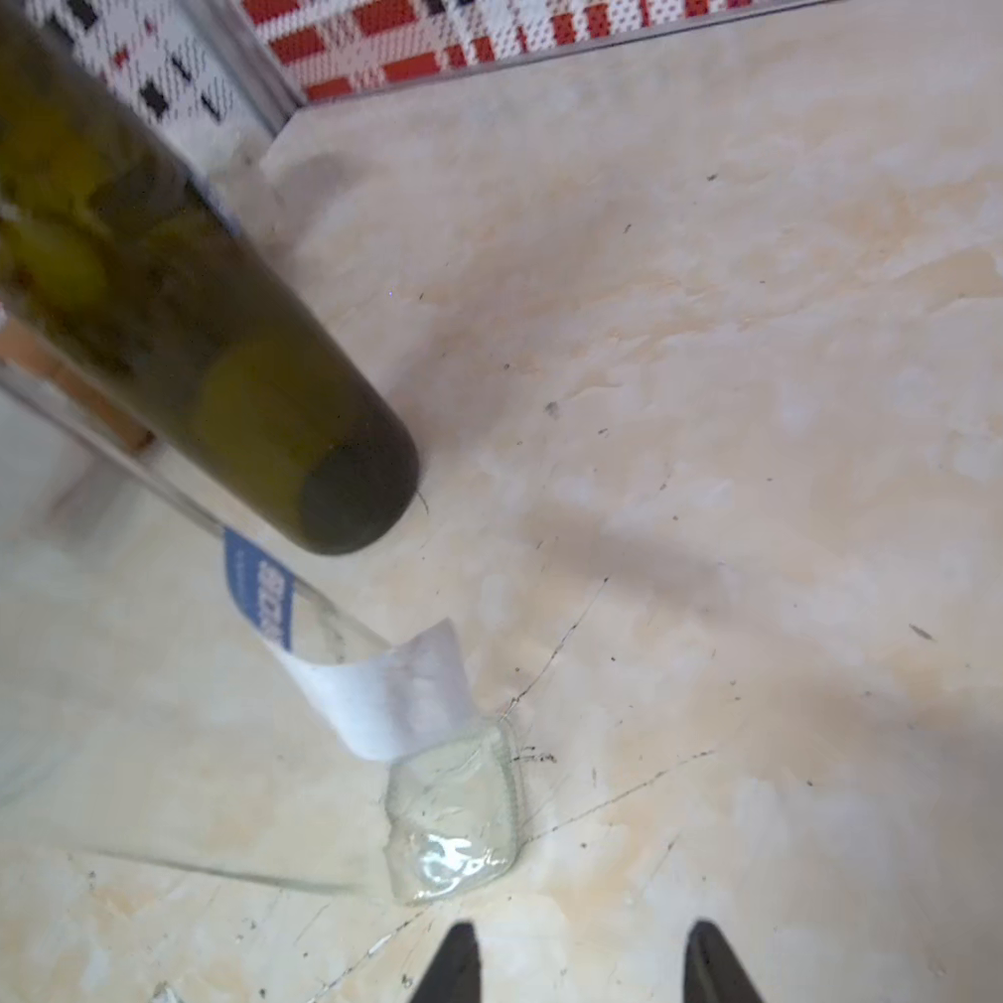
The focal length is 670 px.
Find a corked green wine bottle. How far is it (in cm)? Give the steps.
Pixel: (46, 184)
Endpoints: (12, 311), (175, 157)
Span in pixels = sqrt((175 - 12)^2 + (311 - 157)^2) = 224 px
Real span ≈ 6.8 cm
Distance from the camera = focal length * real span / span in pixels = 670 * 6.8 / 224 = 20.3 cm
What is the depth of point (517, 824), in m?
0.23
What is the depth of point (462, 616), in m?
0.28
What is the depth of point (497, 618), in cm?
27.2
